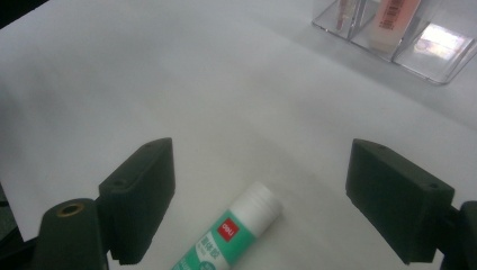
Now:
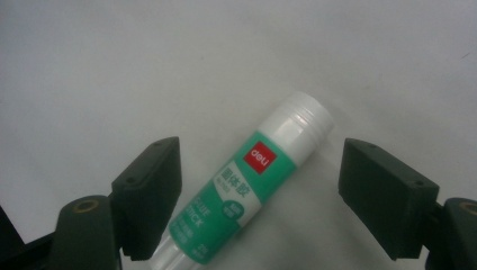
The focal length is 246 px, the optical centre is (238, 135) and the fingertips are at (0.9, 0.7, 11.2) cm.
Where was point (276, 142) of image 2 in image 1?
[240, 218]
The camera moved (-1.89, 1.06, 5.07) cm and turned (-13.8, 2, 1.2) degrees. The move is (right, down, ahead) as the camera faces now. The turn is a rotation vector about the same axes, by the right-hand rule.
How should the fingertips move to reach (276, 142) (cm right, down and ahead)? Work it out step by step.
Match in image 1: (240, 218)
Lens distortion: small
Without the rotation = (240, 218) rotated by (13.8, -2, -1.2) degrees = (233, 156)
Shift in x = 233 - 276 = -43 px
Pixels from centre = 233 - 238 = -5 px
Depth = (focal length × move right - pixels from centre × move ahead) / shift = (246 × (-1.89) - (-5) × 5.07) / (-43) = (-464.94 - (-25.35)) / (-43) = -439.59 / (-43) = 10.2 cm
Right of the camera = (x - centre x) × depth / focal length = (276 - 238) × 10.2 / 246 = 1.6 cm
Down from the camera = (y - centre y) × depth / focal length = (142 - 135) × 10.2 / 246 = 0.3 cm
From the fingertips = (right, down, depth) - fingertips = (1.6, 0.3, 10.2) - (0.9, 0.7, 11.2) = (0.7, -0.4, -1.0) cm
Between the fingers? yes
